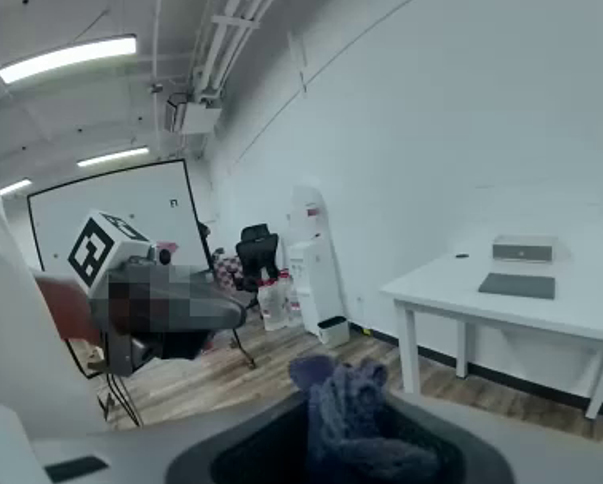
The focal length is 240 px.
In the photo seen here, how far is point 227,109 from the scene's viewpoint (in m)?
3.498

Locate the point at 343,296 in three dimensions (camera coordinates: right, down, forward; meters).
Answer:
(0.363, 0.471, 2.035)

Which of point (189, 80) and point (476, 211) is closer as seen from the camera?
point (476, 211)

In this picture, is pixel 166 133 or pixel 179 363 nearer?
pixel 179 363

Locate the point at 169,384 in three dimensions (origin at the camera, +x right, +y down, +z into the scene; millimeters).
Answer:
(-1141, 1136, 1725)

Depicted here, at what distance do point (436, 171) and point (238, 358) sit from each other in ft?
6.709

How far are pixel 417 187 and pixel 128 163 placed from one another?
4.736 meters

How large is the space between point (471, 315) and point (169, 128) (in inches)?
168.63

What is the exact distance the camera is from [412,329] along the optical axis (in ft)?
2.599

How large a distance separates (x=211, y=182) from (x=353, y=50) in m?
4.102

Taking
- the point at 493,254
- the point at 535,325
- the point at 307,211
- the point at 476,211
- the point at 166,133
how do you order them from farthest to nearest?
the point at 166,133
the point at 307,211
the point at 476,211
the point at 493,254
the point at 535,325

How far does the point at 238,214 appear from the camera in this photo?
390.1 cm

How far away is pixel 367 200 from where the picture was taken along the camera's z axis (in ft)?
5.170

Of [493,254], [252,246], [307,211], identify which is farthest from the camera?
[252,246]

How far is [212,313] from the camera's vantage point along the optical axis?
218 mm

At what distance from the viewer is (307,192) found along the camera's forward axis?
1978 millimetres

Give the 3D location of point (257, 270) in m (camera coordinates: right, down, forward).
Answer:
(-0.500, 0.318, 2.729)

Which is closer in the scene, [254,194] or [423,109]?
[423,109]

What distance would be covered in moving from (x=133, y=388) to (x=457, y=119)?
2985 mm

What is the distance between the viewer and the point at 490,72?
0.759m

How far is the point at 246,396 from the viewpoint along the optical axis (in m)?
1.426

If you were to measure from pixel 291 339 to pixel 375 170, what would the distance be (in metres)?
1.588

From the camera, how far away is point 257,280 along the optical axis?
2.489 m
